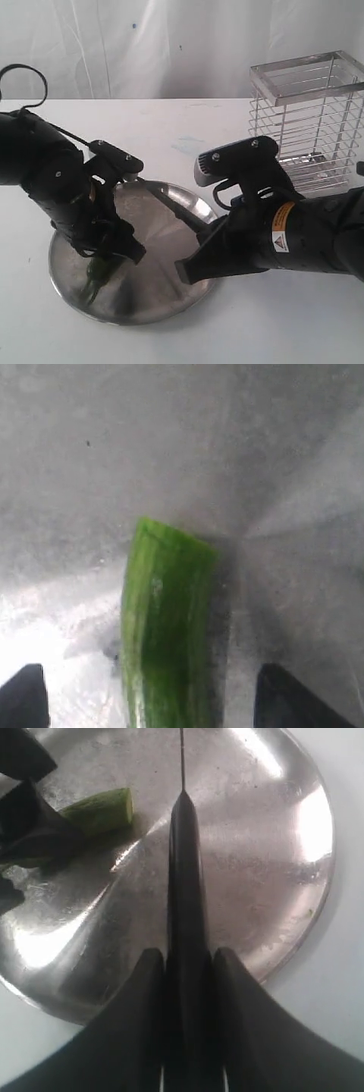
<question>Which way and how far, horizontally and vertically, to line the fingers up with the green chilli @ x=170, y=670, in m? Return JSON. Count right and up as positive.</question>
<answer>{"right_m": 0.005, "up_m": 0.004}</answer>
<question>Please estimate how far the green chilli @ x=170, y=670 lies ahead of the gripper tips along its pointing axis. Answer in m. Return JSON.</question>
<answer>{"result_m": 0.006}</answer>
